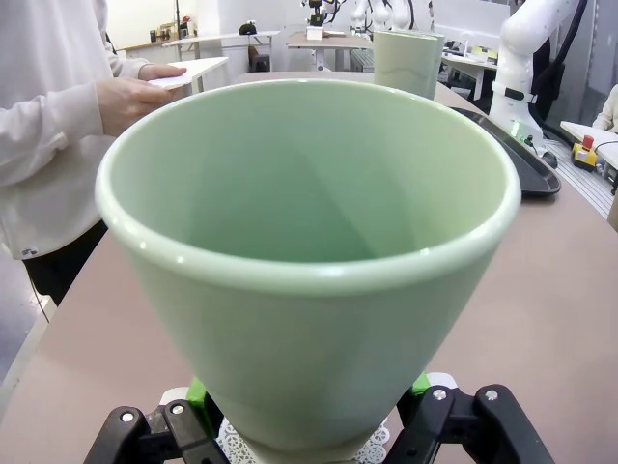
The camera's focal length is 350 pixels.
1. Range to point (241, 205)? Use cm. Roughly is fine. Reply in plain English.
Point (241, 205) has a depth from the camera of 11 centimetres.
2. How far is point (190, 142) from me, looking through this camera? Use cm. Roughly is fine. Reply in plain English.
Seen from the camera, point (190, 142) lies at a depth of 9 centimetres.
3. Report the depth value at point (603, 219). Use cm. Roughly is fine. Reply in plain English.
From the lens, point (603, 219) is about 34 centimetres away.
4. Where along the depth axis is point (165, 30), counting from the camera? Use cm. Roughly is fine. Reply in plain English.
From where the picture was taken, point (165, 30) is about 374 centimetres away.
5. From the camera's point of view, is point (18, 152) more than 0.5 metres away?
no
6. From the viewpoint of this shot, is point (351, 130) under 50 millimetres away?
no
